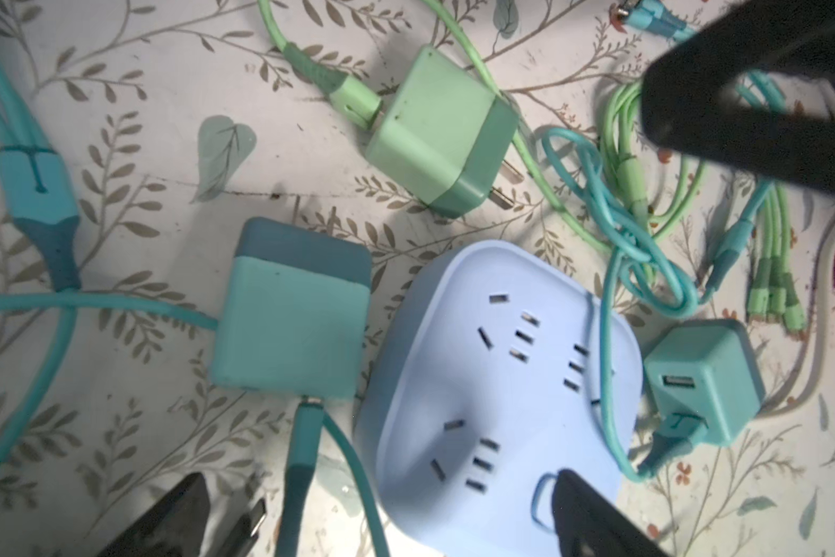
from the fingertips, is the green plug located at [437, 130] under 6 cm away
Write 1 for yes and 0 for no.
0
Compute the x-y correction (tool frame, no approach) needed to point the gripper at the teal plug located at [293, 311]. Tell me briefly.
2.3 cm left and 3.7 cm up, roughly.
Does the hand's line of travel pass the light blue socket at a distance of 1.9 cm or less? Write 1 for yes and 0 for no.
0
